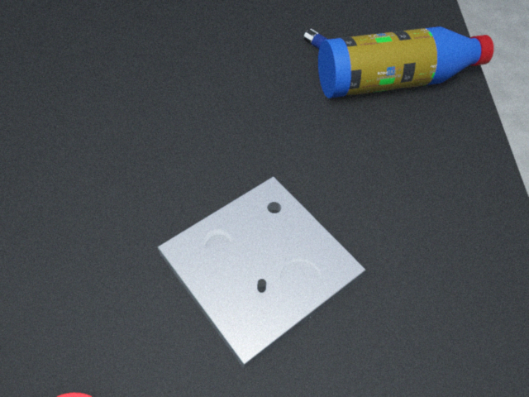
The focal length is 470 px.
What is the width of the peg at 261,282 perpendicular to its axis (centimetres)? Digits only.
0.7
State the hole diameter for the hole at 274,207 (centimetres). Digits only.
1.2
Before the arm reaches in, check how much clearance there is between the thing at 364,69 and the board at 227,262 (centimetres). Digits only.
11.4
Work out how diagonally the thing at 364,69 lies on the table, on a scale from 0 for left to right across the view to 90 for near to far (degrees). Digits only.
12
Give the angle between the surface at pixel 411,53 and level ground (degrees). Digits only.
38
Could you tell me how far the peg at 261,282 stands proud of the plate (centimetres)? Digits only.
1.0
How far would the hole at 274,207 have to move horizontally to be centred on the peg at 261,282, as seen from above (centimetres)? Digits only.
7.3
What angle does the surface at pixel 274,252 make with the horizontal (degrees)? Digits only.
0
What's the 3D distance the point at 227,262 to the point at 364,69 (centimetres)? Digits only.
22.8
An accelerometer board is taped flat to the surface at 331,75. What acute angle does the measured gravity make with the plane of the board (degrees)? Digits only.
0
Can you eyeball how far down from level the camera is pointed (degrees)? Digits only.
55
